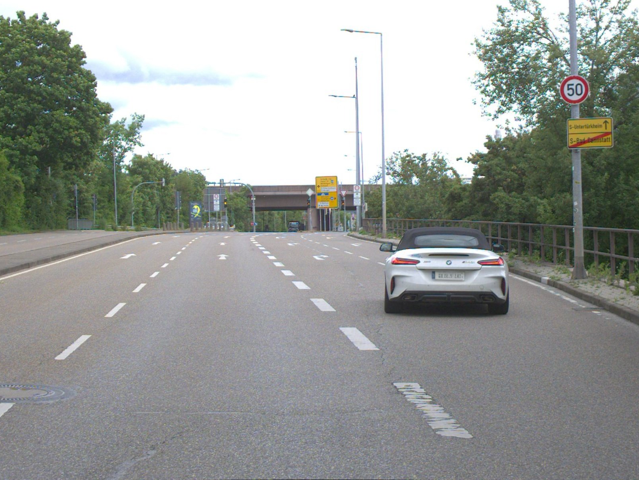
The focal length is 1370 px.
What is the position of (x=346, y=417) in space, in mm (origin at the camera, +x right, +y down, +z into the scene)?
(200, 1338, 10408)

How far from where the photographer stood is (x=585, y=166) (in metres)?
34.4

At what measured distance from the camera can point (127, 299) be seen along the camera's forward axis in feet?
76.7

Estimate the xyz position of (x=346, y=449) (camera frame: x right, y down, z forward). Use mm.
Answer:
(175, 1336, 8825)

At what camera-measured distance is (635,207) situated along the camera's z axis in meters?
34.9

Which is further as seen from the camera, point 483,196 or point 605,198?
point 483,196

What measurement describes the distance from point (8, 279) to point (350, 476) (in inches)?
879

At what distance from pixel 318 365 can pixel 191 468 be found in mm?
5553

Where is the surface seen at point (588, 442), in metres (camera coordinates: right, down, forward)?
(1.81, 1.35, 9.22)

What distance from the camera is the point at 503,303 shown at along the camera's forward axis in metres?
19.5

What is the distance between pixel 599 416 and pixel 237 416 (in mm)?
2753

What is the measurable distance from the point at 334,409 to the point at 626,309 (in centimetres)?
1117

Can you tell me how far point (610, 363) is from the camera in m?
14.2

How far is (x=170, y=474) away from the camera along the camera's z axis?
314 inches

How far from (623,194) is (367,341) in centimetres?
2042

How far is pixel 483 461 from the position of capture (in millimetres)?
8443

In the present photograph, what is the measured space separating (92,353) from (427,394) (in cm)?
452

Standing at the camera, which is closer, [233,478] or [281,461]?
[233,478]

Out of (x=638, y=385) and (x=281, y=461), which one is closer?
(x=281, y=461)

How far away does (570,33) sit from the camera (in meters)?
38.7

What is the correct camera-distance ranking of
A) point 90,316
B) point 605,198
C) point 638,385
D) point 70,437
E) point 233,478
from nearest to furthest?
point 233,478, point 70,437, point 638,385, point 90,316, point 605,198

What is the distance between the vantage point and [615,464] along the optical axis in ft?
27.7

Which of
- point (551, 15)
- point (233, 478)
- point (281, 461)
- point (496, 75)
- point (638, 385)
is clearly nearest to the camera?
point (233, 478)
